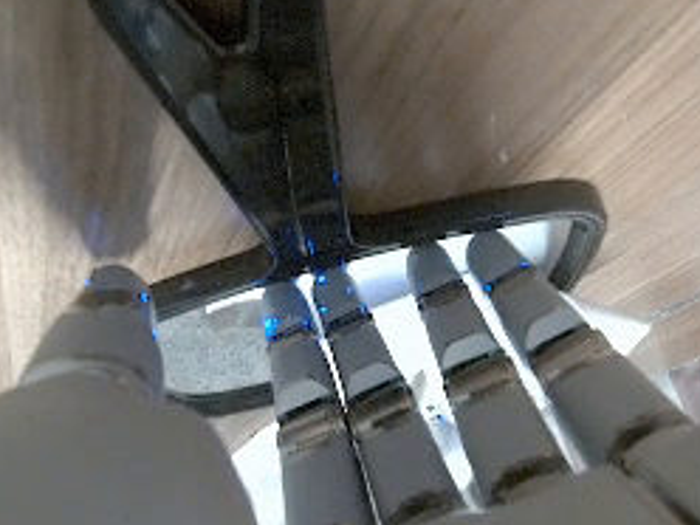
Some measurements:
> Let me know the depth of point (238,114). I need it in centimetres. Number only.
10.3
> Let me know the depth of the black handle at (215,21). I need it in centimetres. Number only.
9.3
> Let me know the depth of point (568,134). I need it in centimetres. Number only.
16.5
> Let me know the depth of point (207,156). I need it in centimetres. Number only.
11.2
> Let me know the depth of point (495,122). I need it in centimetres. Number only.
15.1
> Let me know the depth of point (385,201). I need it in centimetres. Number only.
16.2
